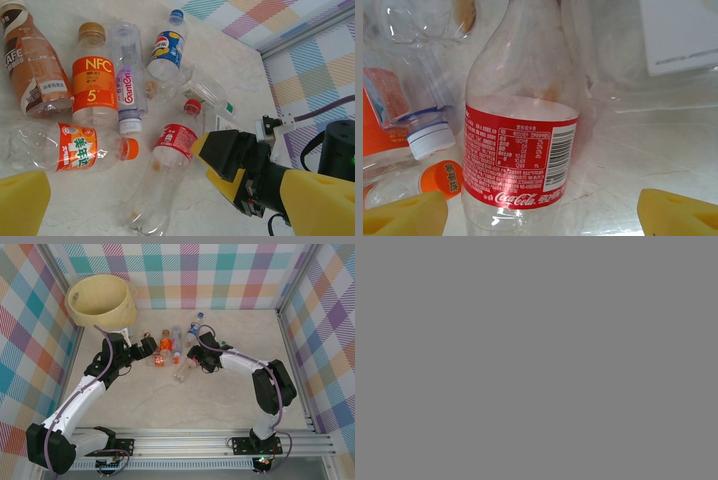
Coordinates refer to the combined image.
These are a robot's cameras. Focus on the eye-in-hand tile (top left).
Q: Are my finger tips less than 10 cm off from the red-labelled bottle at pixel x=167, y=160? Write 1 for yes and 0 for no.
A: 0
